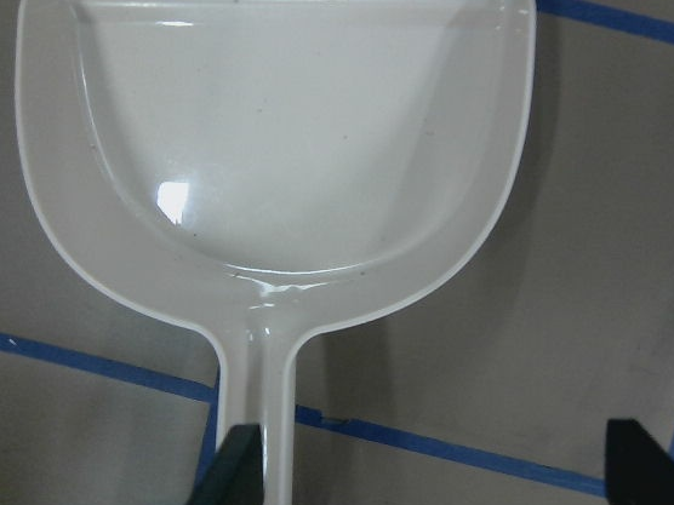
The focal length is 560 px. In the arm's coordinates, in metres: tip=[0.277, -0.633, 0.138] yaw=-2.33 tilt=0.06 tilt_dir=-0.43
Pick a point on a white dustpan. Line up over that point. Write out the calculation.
White dustpan: pixel (268, 155)
Spot straight below the gripper: (420, 330)
Error right in the picture ~ -0.076 m
Error up in the picture ~ 0.093 m
Picture right, in the arm's axes = (cos(yaw), sin(yaw)) = (cos(-2.33), sin(-2.33)) = (-0.688, -0.725)
Picture up, in the arm's axes = (-sin(yaw), cos(yaw)) = (0.725, -0.688)
Move = error right * picture right + error up * picture up = -0.076 * (-0.688, -0.725) + 0.093 * (0.725, -0.688) = (0.120, -0.009) m
Target = tip + move = (0.277, -0.633) + (0.120, -0.009) = (0.397, -0.642) m
Distance to move = sqrt(0.120**2 + (-0.009)**2) = 0.120 m
Already lined up (within 0.02 m)? 0.120 >= 0.02, so no
